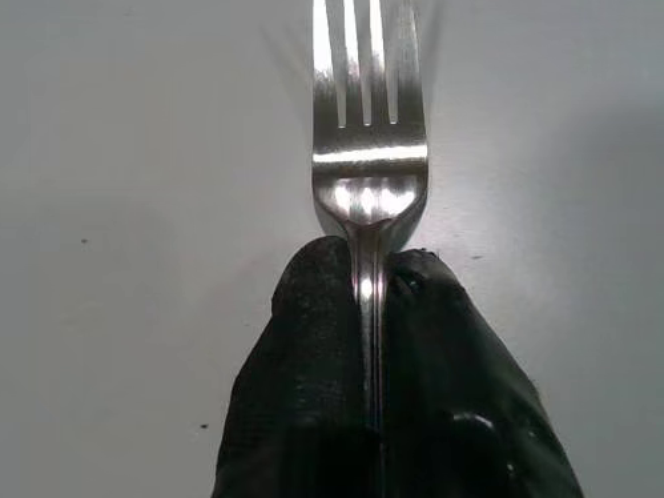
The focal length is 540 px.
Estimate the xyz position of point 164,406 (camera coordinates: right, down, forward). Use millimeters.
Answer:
(-32, 30, 105)

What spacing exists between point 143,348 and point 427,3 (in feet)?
0.33

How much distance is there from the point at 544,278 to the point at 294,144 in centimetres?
5.9

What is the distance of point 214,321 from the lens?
0.365ft

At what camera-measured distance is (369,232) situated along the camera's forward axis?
0.346ft

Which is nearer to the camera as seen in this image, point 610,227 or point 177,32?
point 610,227

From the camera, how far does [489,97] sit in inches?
4.67

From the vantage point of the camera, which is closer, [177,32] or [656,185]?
[656,185]

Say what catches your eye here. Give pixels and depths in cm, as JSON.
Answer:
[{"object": "silver fork", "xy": [369, 141], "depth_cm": 11.2}]

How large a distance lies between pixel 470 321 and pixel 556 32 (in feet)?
0.26

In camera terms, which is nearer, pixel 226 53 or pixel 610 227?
pixel 610 227

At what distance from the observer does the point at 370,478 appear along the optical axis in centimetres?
7.3

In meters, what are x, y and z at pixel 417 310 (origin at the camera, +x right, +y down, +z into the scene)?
(0.013, 0.009, 0.082)

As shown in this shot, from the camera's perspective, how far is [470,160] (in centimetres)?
11.3

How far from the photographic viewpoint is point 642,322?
0.10m

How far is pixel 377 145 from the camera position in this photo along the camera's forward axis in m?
0.11

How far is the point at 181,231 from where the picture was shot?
0.395 ft

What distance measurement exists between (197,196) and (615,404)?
9.3cm
